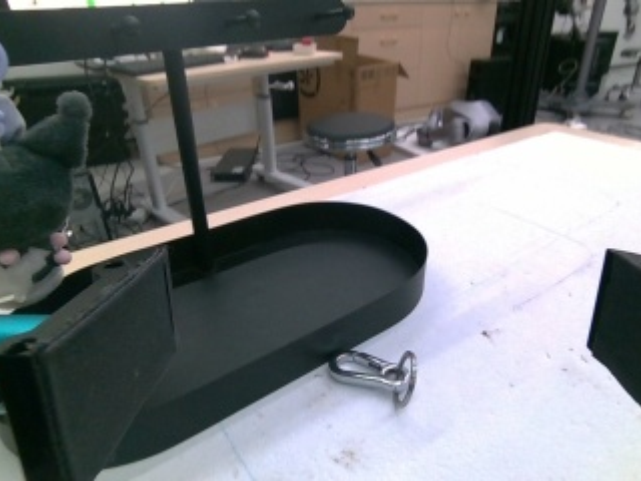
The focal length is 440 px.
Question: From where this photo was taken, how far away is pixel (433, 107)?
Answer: Estimated at 3433 millimetres.

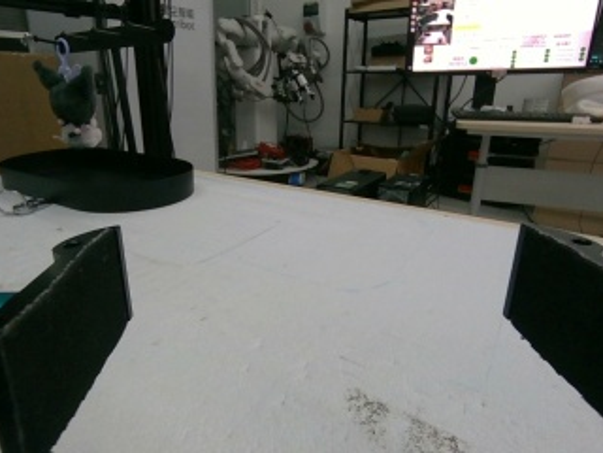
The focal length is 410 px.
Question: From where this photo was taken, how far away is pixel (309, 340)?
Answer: Estimated at 225 millimetres.

